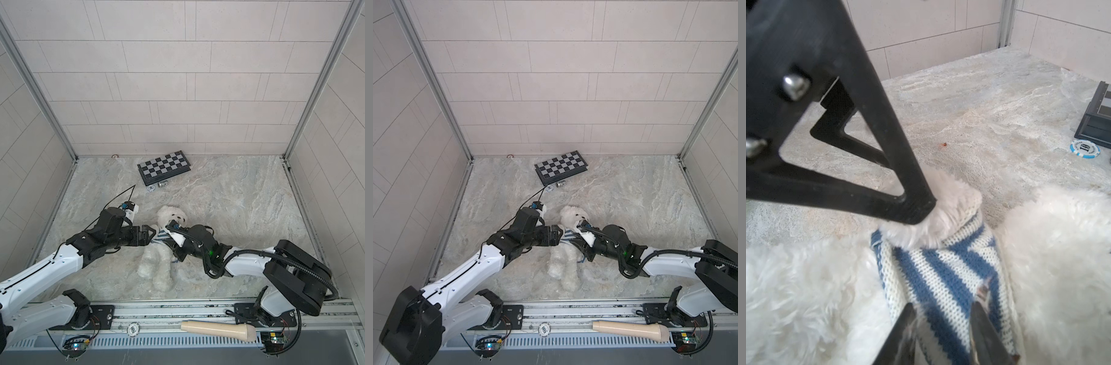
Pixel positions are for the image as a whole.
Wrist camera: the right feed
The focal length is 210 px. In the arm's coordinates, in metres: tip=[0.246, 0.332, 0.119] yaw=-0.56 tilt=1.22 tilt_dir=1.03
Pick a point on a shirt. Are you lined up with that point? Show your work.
Shirt: pixel (942, 272)
Going straight down, the gripper lands at: (936, 317)
Gap right in the picture ~ 0.003 m
Gap up in the picture ~ 0.020 m
Picture right, in the arm's axes = (cos(yaw), sin(yaw)) = (cos(-0.56), sin(-0.56)) = (0.847, -0.531)
Picture up, in the arm's axes = (-sin(yaw), cos(yaw)) = (0.531, 0.847)
Move = gap right * picture right + gap up * picture up = 0.003 * (0.847, -0.531) + 0.020 * (0.531, 0.847) = (0.013, 0.015) m
Goal = tip + move = (0.246, 0.332) + (0.013, 0.015) = (0.259, 0.347) m
Length of the move = sqrt(0.013**2 + 0.015**2) = 0.01985 m
Lined up (within 0.02 m)? 0.01985 < 0.02, so yes
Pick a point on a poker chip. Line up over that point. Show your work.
Poker chip: pixel (1084, 148)
Going straight down, the gripper lands at: (936, 317)
Gap right in the picture ~ 0.224 m
Gap up in the picture ~ 0.239 m
Picture right, in the arm's axes = (cos(yaw), sin(yaw)) = (cos(-0.56), sin(-0.56)) = (0.847, -0.531)
Picture up, in the arm's axes = (-sin(yaw), cos(yaw)) = (0.531, 0.847)
Move = gap right * picture right + gap up * picture up = 0.224 * (0.847, -0.531) + 0.239 * (0.531, 0.847) = (0.317, 0.083) m
Goal = tip + move = (0.246, 0.332) + (0.317, 0.083) = (0.563, 0.415) m
Length of the move = sqrt(0.317**2 + 0.083**2) = 0.328 m
Already lined up (within 0.02 m)? 0.328 >= 0.02, so no
